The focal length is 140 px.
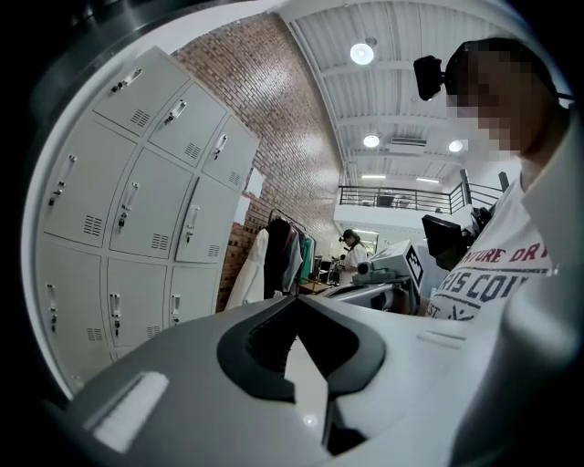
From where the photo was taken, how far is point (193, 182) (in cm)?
56.8

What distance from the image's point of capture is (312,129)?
8.681 ft

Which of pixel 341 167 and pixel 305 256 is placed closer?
pixel 305 256

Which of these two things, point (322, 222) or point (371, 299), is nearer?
point (371, 299)

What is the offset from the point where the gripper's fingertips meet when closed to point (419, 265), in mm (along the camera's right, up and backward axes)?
(192, -1, -59)

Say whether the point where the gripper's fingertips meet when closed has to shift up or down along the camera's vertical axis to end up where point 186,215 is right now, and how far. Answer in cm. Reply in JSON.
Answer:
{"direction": "up", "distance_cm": 12.9}

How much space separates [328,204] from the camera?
4.187 m

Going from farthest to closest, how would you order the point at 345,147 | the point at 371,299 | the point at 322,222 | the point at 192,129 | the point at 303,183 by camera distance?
the point at 345,147 → the point at 322,222 → the point at 303,183 → the point at 192,129 → the point at 371,299

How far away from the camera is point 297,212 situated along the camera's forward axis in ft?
8.155

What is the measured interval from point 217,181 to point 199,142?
22.9 centimetres

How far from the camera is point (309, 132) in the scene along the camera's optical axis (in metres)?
2.544

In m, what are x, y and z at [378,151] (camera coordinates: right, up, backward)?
(3.422, 3.212, -4.546)

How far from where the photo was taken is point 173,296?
0.514 metres

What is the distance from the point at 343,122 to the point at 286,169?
3924 millimetres

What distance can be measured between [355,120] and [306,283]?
5.305 meters

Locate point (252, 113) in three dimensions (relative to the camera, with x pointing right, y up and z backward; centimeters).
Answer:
(-45.9, 134.5, -124.5)

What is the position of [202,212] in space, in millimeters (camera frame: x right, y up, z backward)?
(-463, 101, -627)

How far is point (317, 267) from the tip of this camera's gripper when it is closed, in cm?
241.0

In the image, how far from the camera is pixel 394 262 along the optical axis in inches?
6.49

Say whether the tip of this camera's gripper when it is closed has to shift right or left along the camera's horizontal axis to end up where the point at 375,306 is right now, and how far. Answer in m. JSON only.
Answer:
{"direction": "right", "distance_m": 0.086}

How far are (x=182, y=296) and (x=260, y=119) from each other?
1.896m

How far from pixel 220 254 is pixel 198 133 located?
2.210 feet

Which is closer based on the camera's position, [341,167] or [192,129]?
[192,129]

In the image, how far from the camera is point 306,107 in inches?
88.97

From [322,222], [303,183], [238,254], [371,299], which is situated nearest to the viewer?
[371,299]

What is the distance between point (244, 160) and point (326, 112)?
4.256m

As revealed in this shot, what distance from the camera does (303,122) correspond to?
225.9 centimetres
